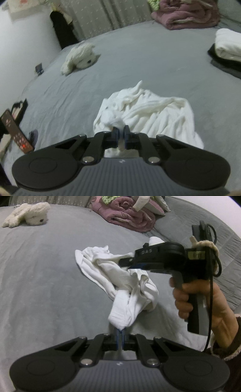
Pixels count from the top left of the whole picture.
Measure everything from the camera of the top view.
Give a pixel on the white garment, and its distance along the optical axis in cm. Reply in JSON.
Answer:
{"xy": [150, 110], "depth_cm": 18.5}

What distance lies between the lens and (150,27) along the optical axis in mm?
779

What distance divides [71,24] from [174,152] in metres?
2.702

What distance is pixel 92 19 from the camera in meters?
1.777

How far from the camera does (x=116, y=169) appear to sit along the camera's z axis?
52 mm

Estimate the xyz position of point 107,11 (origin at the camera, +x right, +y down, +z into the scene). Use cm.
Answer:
(-26.3, -170.2, 166.1)

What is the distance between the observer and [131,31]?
84.9 cm

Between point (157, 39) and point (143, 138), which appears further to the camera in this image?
point (157, 39)

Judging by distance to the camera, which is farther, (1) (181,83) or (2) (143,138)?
(1) (181,83)

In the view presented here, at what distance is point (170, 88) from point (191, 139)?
150 millimetres

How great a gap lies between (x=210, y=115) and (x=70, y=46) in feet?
5.751

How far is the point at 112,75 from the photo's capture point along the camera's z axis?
0.383 meters

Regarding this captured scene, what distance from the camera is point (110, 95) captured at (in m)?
0.308

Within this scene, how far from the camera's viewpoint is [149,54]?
1.343 ft

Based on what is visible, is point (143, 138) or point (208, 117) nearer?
point (143, 138)

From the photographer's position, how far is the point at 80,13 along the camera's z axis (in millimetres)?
1670

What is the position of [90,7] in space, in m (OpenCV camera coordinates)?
(-0.610, -1.821, 1.585)

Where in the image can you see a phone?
(15, 128)

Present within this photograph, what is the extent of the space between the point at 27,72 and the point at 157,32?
186.6cm
